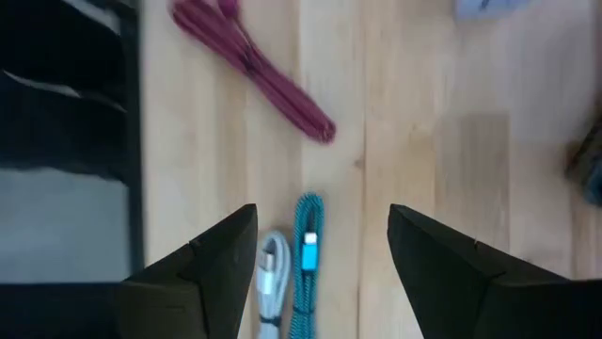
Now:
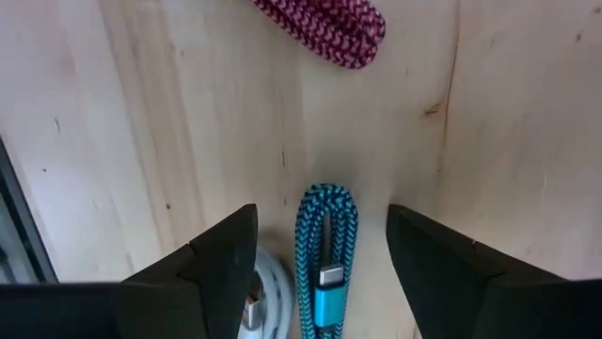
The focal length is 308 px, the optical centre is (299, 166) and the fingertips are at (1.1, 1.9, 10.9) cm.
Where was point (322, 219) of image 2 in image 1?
[309, 212]
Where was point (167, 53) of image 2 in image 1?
[243, 134]
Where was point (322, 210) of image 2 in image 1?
[309, 206]
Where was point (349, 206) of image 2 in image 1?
[320, 203]
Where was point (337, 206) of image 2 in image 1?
[315, 203]
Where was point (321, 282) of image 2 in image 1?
[305, 242]
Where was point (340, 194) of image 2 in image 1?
[316, 197]
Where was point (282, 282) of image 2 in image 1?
[286, 245]
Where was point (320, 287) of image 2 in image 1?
[305, 244]
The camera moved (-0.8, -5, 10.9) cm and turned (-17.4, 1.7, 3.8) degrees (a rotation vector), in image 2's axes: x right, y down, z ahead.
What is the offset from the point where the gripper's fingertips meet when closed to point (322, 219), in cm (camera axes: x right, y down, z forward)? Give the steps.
In image 1: (309, 212)
Lens distortion: small
Without the rotation = (309, 212) rotated by (17.4, -1.7, -3.8) degrees = (300, 117)
Disparity in y = 117 - 219 = -102 px
Pixels from centre = 117 - 166 = -49 px
Depth = (focal length * move down - pixels from centre * move ahead) / disparity = (308 * (-5) - (-49) * 10.9) / (-102) = (-1540 - (-534.1)) / (-102) = -1005.9 / (-102) = 9.9 cm
Right of the camera = (x - centre x) * depth / focal length = (322 - 299) * 9.9 / 308 = 0.7 cm
Down from the camera = (y - centre y) * depth / focal length = (219 - 166) * 9.9 / 308 = 1.7 cm
From the fingertips = (right, down, depth) - fingertips = (0.7, 1.7, 9.9) - (1.1, 1.9, 10.9) = (-0.4, -0.2, -1.0) cm
Between the fingers? yes
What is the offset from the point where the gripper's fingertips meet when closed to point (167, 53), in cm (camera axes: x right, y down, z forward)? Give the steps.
In image 1: (243, 134)
Lens distortion: small
Without the rotation = (243, 134) rotated by (17.4, -1.7, -3.8) degrees = (223, 37)
Disparity in x = 223 - 167 = 56 px
Pixels from centre = 223 - 299 = -76 px
Depth = (focal length * move right - pixels from centre * move ahead) / disparity = (308 * (-0.8) - (-76) * 10.9) / 56 = (-246.4 - (-828.4)) / 56 = 582 / 56 = 10.4 cm
Right of the camera = (x - centre x) * depth / focal length = (167 - 299) * 10.4 / 308 = -4.5 cm
Down from the camera = (y - centre y) * depth / focal length = (53 - 166) * 10.4 / 308 = -3.8 cm
From the fingertips = (right, down, depth) - fingertips = (-4.5, -3.8, 10.4) - (1.1, 1.9, 10.9) = (-5.6, -5.7, -0.5) cm
Between the fingers? no
